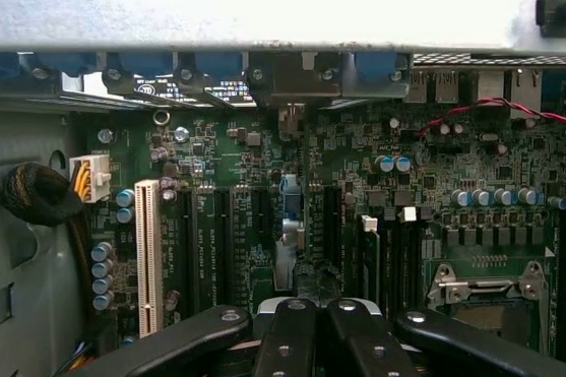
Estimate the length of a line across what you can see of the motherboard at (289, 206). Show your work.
Physical span ≈ 26.9 cm
Edge pixels: (105, 200), (563, 215)
Apparent span = √((563 − 105)² + (215 − 200)²) = 458 px
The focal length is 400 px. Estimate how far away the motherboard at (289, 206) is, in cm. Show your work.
Depth = focal length × physical span ÷ apparent span = 400 × 26.9 ÷ 458 = 23.5 cm
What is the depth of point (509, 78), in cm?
20.5
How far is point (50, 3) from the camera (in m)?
0.072
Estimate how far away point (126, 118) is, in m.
0.220
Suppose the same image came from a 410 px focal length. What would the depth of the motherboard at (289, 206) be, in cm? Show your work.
Depth = focal length × physical span ÷ apparent span = 410 × 26.9 ÷ 458 = 24.1 cm
